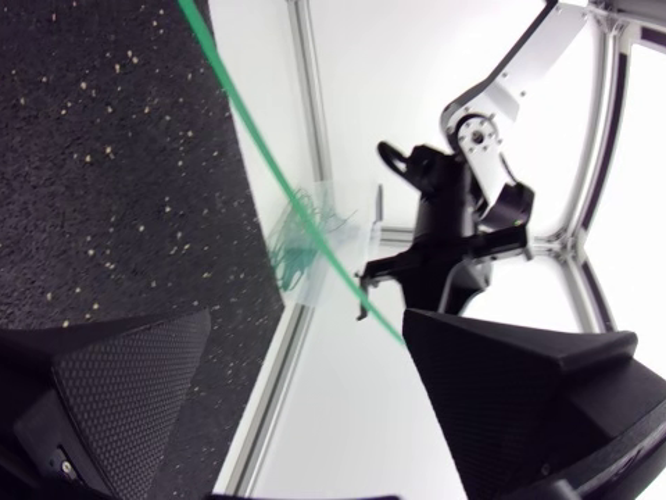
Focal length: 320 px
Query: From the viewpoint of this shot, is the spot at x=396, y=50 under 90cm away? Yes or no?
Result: Yes
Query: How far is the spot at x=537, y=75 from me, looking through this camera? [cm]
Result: About 21.3cm
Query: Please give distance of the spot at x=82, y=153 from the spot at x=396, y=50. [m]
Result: About 0.657m
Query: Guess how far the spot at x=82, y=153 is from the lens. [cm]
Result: About 16.5cm
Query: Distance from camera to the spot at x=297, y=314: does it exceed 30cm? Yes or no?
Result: Yes
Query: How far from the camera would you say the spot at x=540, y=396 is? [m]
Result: About 0.042m
